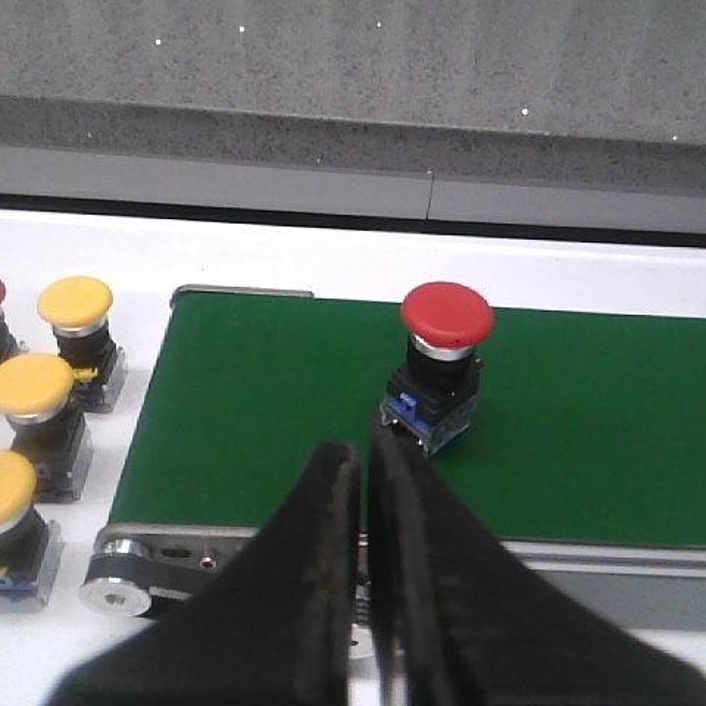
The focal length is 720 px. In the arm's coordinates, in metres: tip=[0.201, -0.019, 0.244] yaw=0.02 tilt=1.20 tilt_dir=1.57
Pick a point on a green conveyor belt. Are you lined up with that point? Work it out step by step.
Green conveyor belt: pixel (622, 430)
Spot straight below the gripper: below the picture
Offset right in the picture ≈ 0.142 m
Offset up in the picture ≈ 0.165 m
Picture right, in the arm's axes = (cos(yaw), sin(yaw)) = (cos(0.02), sin(0.02)) = (1.000, 0.020)
Picture up, in the arm's axes = (-sin(yaw), cos(yaw)) = (-0.020, 1.000)
Move = offset right × picture right + offset up × picture up = 0.142 × (1.000, 0.020) + 0.165 × (-0.020, 1.000) = (0.139, 0.168) m
Goal = tip + move = (0.201, -0.019) + (0.139, 0.168) = (0.340, 0.149) m
Length of the move = √(0.139² + 0.168²) = 0.218 m
Lined up (within 0.02 m)? 0.218 ≥ 0.02, so no
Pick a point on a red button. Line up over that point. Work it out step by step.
Red button: pixel (443, 312)
Spot straight below the gripper: below the picture
Offset right in the picture ≈ 0.041 m
Offset up in the picture ≈ 0.157 m
Picture right, in the arm's axes = (cos(yaw), sin(yaw)) = (cos(0.02), sin(0.02)) = (1.000, 0.020)
Picture up, in the arm's axes = (-sin(yaw), cos(yaw)) = (-0.020, 1.000)
Move = offset right × picture right + offset up × picture up = 0.041 × (1.000, 0.020) + 0.157 × (-0.020, 1.000) = (0.038, 0.158) m
Goal = tip + move = (0.201, -0.019) + (0.038, 0.158) = (0.239, 0.139) m
Length of the move = √(0.038² + 0.158²) = 0.163 m
Lined up before the move (within 0.02 m)? 0.163 ≥ 0.02, so no
